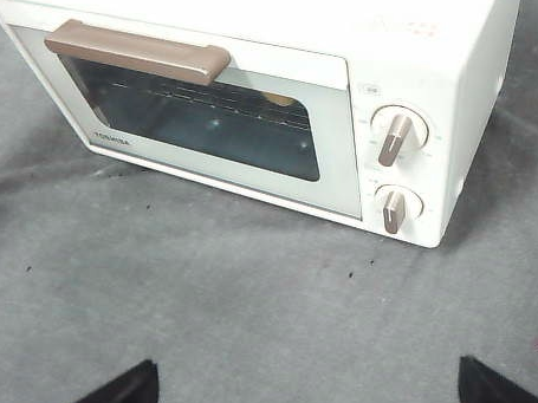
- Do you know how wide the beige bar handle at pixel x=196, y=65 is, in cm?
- Around 2.3 cm across.
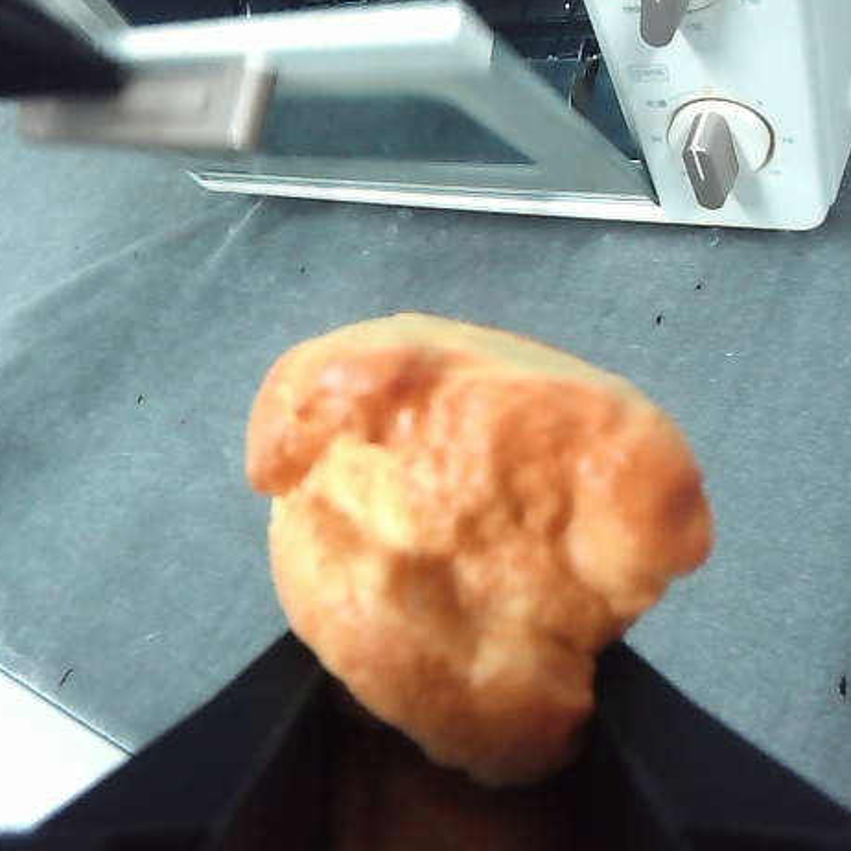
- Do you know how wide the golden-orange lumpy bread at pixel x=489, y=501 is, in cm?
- Around 4.6 cm across.
